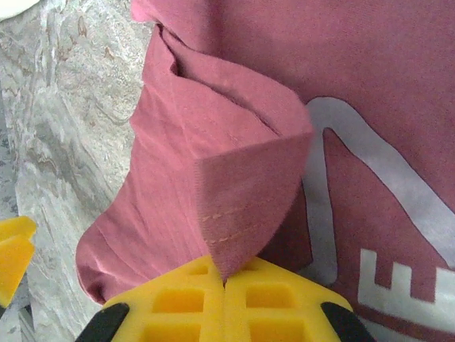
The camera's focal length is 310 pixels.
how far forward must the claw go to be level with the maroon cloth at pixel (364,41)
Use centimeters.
around 5 centimeters
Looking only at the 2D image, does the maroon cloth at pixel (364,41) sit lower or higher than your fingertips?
higher
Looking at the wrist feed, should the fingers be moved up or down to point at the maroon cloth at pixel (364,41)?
up
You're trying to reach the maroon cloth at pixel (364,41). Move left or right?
right
